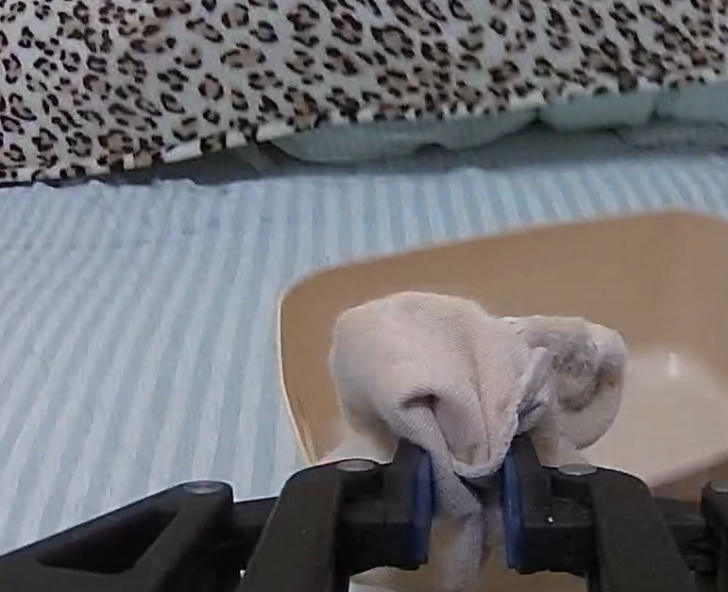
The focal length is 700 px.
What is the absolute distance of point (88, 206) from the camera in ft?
2.219

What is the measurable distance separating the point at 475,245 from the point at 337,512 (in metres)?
0.333

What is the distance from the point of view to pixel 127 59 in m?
0.650

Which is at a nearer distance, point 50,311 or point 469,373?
point 469,373

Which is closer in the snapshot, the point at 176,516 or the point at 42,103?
the point at 176,516

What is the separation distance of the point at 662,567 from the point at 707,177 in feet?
2.366

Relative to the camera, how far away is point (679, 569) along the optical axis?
6.9 cm

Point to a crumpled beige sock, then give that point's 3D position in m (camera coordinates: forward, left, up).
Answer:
[468,376], at (0.124, -0.018, -0.014)

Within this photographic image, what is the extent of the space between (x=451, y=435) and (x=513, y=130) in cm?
74.5

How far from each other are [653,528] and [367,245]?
0.540 meters

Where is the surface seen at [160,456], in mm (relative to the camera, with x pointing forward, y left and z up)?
(415, 127, -98)

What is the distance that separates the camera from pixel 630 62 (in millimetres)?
675

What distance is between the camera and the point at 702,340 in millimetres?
453

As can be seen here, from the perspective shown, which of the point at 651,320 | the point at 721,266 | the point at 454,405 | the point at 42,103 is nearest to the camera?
the point at 454,405

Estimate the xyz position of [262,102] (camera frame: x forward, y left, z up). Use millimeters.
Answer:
(684, 104, 191)

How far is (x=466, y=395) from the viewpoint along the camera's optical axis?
0.121 m

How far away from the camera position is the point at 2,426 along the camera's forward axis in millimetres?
428

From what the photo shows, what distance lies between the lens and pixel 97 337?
0.508 m
